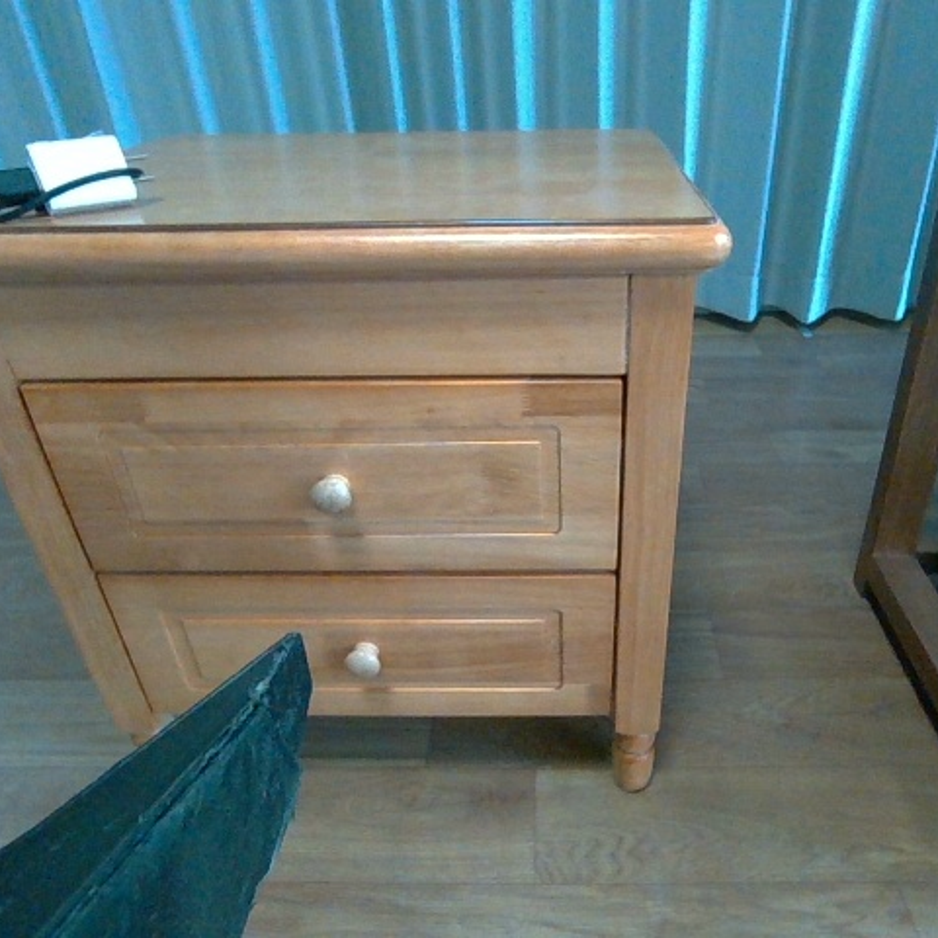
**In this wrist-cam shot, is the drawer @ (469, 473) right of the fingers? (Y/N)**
N.

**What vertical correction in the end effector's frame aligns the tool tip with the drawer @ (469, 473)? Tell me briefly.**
It's 0.178 meters down.

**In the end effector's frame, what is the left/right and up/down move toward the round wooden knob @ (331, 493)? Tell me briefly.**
Move 0.148 meters left and 0.182 meters down.

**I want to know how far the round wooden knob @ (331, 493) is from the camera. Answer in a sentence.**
From the lens, the round wooden knob @ (331, 493) is about 0.488 meters away.

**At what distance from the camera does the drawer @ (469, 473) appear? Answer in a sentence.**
From the viewpoint of this photo, the drawer @ (469, 473) is 0.499 meters away.

